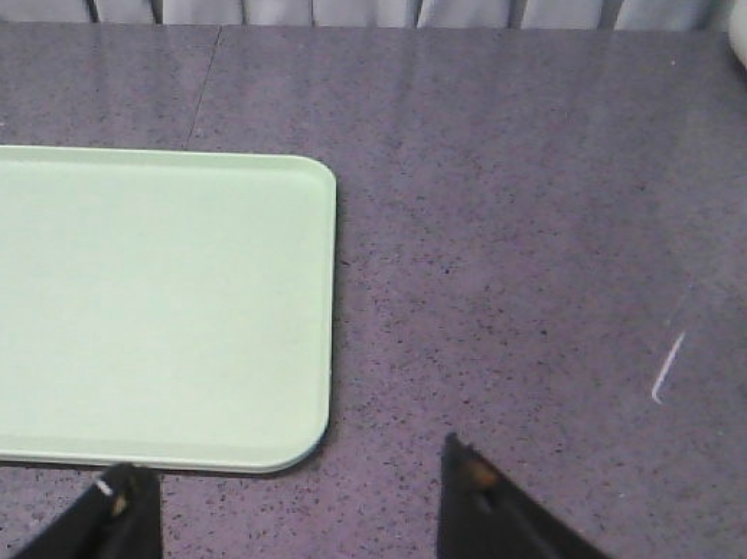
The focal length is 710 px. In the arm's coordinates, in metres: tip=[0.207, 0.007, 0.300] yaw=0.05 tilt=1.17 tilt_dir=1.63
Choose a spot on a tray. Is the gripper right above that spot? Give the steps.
Tray: at (36, 303)
Where the gripper would land: below the image
Offset right in the image ≈ -0.154 m
Offset up in the image ≈ 0.245 m
Image right, in the arm's axes = (cos(yaw), sin(yaw)) = (cos(0.05), sin(0.05)) = (0.999, 0.050)
Image up, in the arm's axes = (-sin(yaw), cos(yaw)) = (-0.050, 0.999)
Move = offset right * image right + offset up * image up = -0.154 * (0.999, 0.050) + 0.245 * (-0.050, 0.999) = (-0.166, 0.237) m
New position = tip + move = (0.207, 0.007) + (-0.166, 0.237) = (0.041, 0.244) m
Distance to move = sqrt((-0.166)^2 + 0.237^2) = 0.289 m
Lined up (within 0.02 m)? 0.289 >= 0.02, so no
